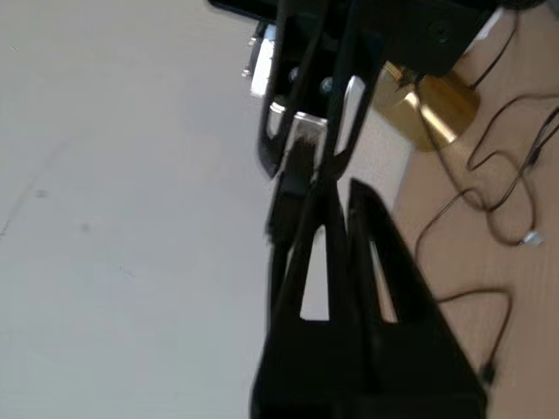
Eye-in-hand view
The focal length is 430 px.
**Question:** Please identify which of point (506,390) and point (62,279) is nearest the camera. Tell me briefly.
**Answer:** Between point (506,390) and point (62,279), the one more in the foreground is point (506,390).

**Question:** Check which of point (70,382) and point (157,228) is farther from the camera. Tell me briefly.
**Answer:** Out of point (70,382) and point (157,228), the one further from the camera is point (157,228).

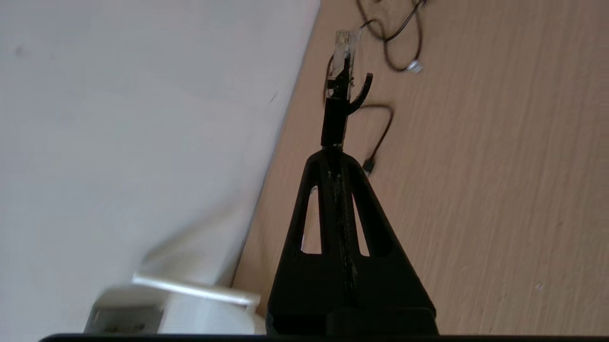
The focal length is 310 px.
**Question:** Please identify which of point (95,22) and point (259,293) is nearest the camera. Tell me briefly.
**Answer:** Between point (95,22) and point (259,293), the one more in the foreground is point (95,22).

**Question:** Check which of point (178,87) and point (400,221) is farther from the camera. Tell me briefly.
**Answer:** Out of point (178,87) and point (400,221), the one further from the camera is point (178,87).

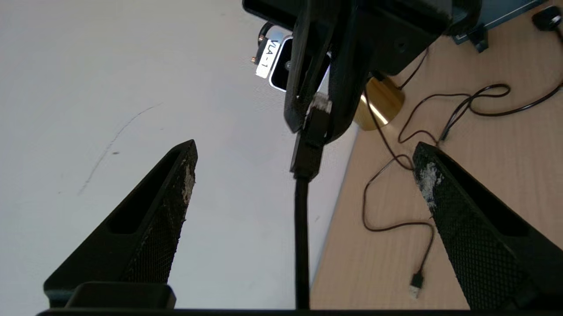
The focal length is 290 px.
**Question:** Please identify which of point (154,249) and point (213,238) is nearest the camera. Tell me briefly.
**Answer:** Between point (154,249) and point (213,238), the one more in the foreground is point (154,249).

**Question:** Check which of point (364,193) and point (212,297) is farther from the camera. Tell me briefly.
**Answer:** Out of point (364,193) and point (212,297), the one further from the camera is point (364,193).

